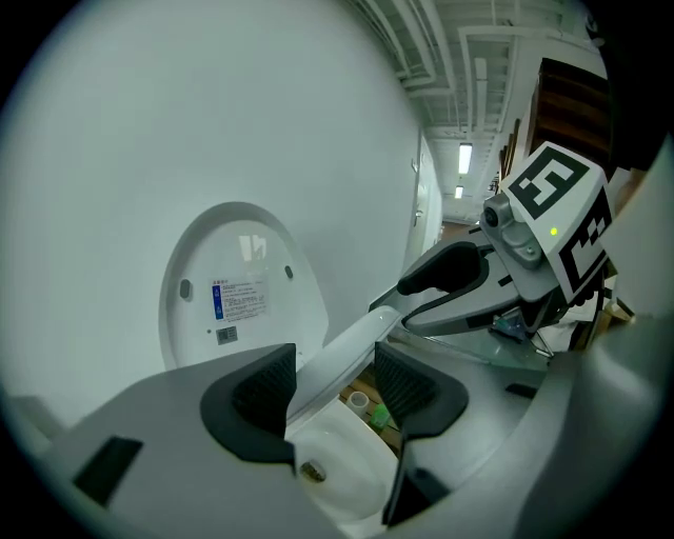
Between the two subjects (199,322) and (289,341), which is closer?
(199,322)

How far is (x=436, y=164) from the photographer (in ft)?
8.14

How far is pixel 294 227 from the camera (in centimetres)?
55.0

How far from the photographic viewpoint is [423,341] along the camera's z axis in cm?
102.6

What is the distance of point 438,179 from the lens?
116.88 inches

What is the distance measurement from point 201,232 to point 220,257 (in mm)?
74

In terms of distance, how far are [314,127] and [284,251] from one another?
49.1 centimetres

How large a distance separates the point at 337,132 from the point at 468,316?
80.4 centimetres

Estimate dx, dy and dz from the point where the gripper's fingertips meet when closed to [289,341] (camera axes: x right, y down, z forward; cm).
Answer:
(-15.8, 18.4, 36.8)

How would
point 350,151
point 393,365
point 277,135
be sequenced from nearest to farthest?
point 393,365 < point 277,135 < point 350,151

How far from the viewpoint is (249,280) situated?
1.275 feet

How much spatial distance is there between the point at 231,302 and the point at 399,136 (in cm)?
161.3

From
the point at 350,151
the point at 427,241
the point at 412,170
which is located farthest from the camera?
the point at 427,241

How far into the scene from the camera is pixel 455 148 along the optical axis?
189.1cm

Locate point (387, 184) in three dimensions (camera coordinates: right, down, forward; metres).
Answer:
(0.373, -0.607, 1.053)

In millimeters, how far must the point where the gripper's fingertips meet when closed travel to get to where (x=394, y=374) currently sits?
46

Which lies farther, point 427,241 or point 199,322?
point 427,241

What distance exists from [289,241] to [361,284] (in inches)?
28.93

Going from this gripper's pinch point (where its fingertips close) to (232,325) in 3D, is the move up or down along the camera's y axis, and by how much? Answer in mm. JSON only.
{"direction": "down", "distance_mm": 94}

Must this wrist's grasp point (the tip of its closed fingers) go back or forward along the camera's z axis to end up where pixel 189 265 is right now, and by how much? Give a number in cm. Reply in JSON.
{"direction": "forward", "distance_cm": 16.6}

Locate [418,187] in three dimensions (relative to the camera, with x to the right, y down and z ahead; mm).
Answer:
(1019, -989, 1714)

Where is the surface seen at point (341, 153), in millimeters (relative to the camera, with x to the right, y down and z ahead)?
(27, -524, 633)

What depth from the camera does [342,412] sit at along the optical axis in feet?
1.37

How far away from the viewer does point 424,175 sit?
6.132 feet

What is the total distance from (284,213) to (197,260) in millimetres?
302

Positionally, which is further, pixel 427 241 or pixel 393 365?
pixel 427 241

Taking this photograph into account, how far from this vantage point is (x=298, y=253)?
18.08 inches
